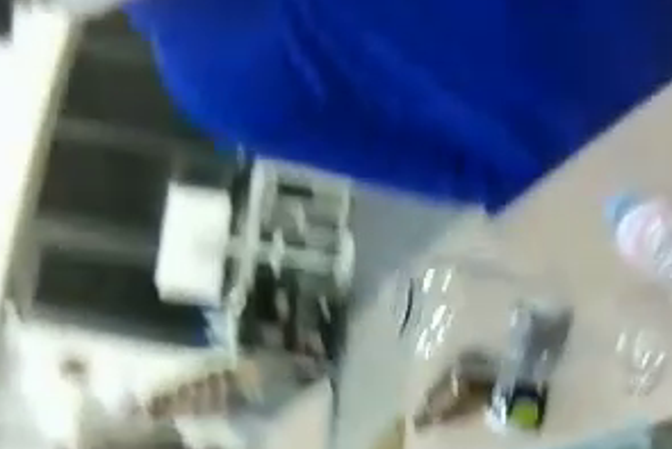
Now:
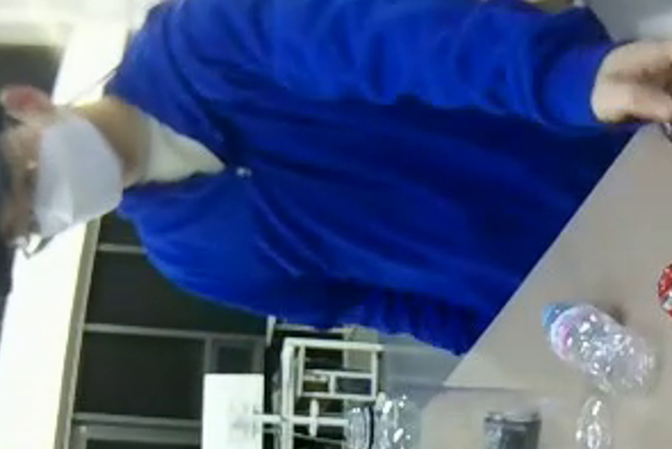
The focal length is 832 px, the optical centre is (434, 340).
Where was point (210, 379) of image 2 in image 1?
[175, 193]
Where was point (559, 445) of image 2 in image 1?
[594, 349]
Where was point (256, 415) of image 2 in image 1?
[218, 237]
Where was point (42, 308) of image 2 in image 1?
[14, 105]
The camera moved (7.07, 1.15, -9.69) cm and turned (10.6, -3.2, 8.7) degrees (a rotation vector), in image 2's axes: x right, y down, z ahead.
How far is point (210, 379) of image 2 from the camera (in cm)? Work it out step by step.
In image 1: (175, 193)
Lens distortion: too large to triangulate
Depth ≈ 628.3 cm
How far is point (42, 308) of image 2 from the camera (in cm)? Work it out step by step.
In image 1: (14, 105)
Lens distortion: too large to triangulate
Depth ≈ 576.5 cm
